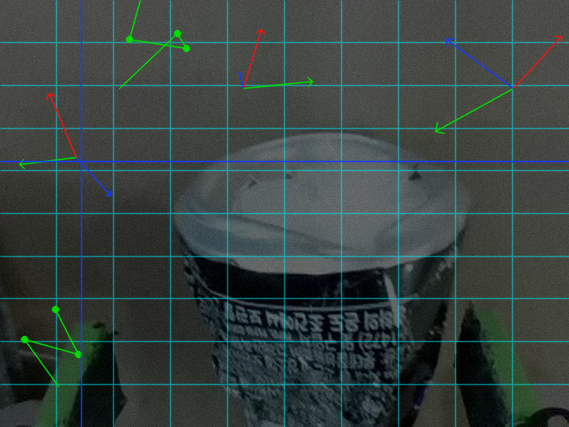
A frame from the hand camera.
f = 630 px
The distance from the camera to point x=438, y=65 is 14.0 cm.
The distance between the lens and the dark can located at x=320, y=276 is 10.5 cm.
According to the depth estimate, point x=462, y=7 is 13.4 cm from the camera.
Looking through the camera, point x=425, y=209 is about 11.3 cm away.
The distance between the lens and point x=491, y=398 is 11.8 cm.
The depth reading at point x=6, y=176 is 16.5 cm.
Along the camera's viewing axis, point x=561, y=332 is 16.6 cm out.
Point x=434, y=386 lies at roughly 17.8 cm from the camera.
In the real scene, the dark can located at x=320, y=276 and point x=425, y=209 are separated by 2.4 cm, point to point.
